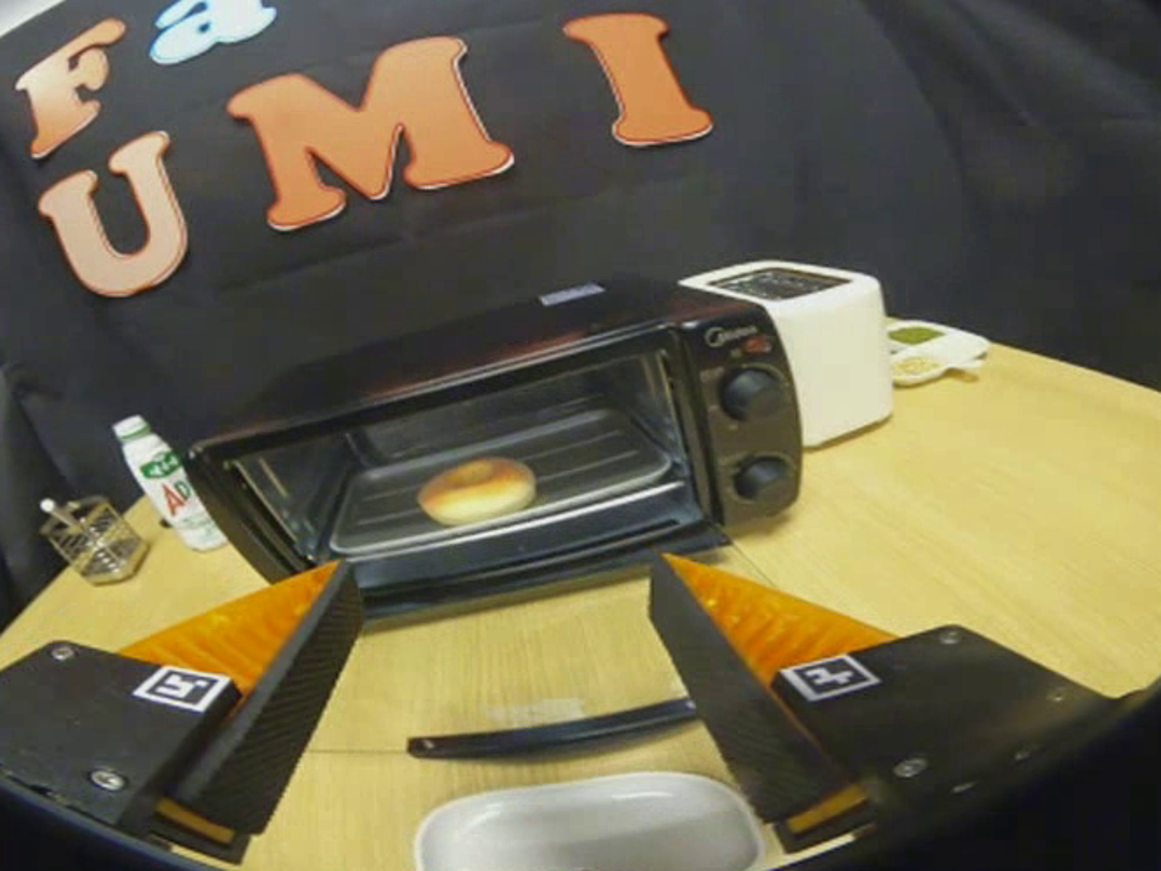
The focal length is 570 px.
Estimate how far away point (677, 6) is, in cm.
65.7
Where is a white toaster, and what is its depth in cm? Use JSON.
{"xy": [824, 303], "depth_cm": 40.0}
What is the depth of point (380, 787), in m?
0.21
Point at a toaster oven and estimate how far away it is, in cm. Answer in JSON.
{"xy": [528, 382], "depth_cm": 31.1}
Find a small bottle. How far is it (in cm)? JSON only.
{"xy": [163, 483], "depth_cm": 50.8}
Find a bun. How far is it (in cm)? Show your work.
Position in the image: (481, 487)
Edge pixels: (418, 504), (532, 476)
Size in pixels = sqrt((532 - 418)**2 + (504 - 476)**2) = 117 px
True size ~ 8.2 cm
Depth = focal length * true size / size in pixels = 570 * 8.2 / 117 = 39.9 cm
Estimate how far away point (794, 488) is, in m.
0.32
